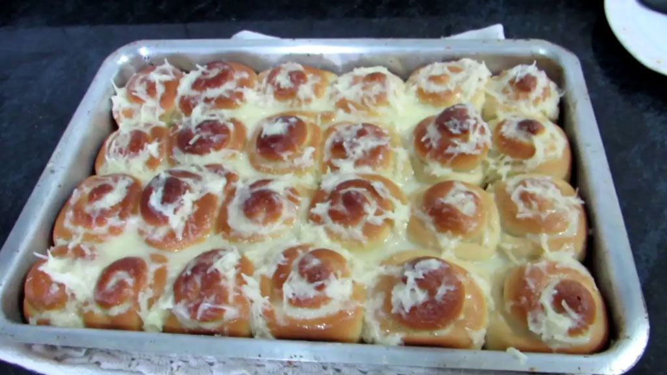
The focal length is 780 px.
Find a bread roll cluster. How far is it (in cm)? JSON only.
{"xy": [331, 210], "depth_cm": 51.4}
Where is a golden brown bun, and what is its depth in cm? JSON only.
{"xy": [437, 308], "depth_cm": 46.2}
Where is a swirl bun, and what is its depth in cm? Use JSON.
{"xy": [550, 310], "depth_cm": 45.3}
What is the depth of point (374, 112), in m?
0.581
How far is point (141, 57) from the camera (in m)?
0.643
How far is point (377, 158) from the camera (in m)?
0.543
